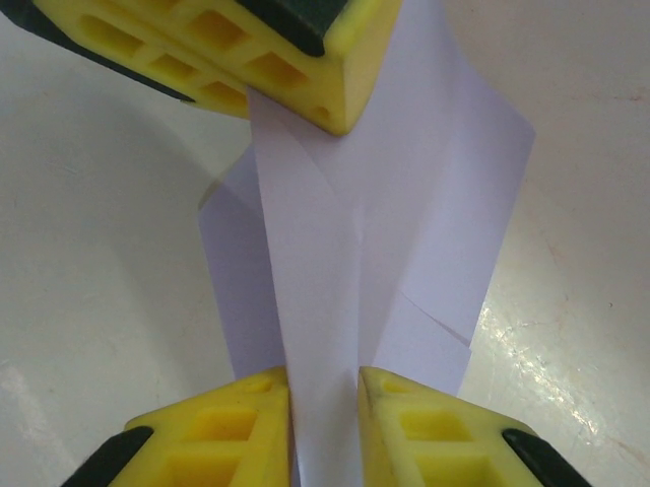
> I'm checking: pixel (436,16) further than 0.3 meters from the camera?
No.
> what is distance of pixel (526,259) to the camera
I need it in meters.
0.141 meters.
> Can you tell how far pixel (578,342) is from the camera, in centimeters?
13.1 centimeters.
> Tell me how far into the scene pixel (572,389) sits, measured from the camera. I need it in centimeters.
12.5 centimeters.
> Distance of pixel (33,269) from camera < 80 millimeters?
No.
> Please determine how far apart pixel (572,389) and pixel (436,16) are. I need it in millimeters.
162 millimeters.
